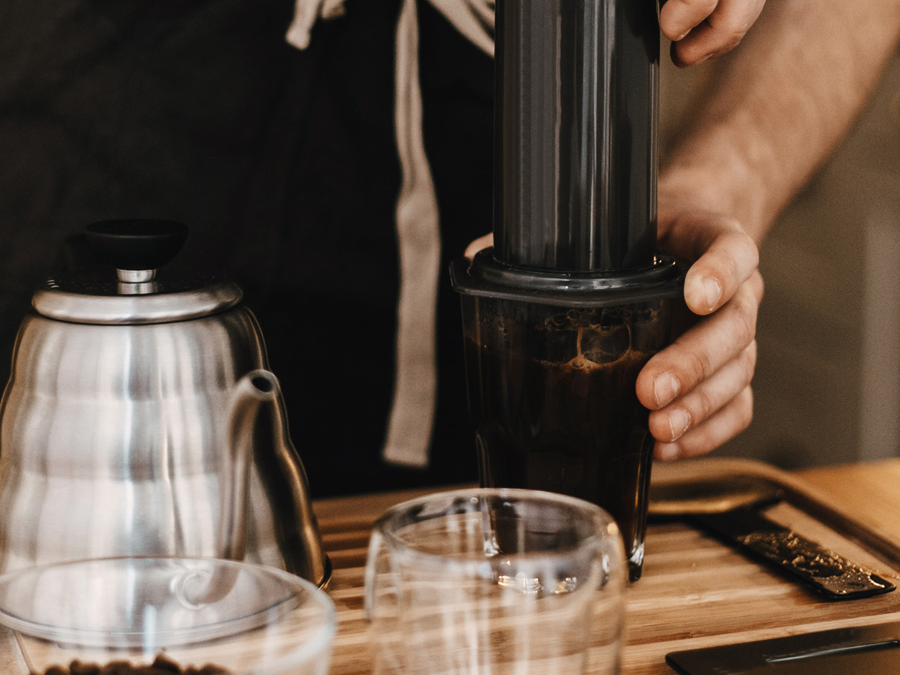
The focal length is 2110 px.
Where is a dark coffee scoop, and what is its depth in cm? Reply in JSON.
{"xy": [763, 532], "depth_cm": 92.0}
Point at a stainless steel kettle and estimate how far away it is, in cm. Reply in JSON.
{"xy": [142, 422], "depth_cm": 80.4}
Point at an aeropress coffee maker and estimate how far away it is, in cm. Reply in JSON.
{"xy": [569, 230], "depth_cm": 81.5}
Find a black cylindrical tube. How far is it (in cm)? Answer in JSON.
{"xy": [575, 105], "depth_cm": 80.9}
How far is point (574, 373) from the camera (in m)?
0.826
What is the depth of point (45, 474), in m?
0.814
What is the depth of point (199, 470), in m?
0.805
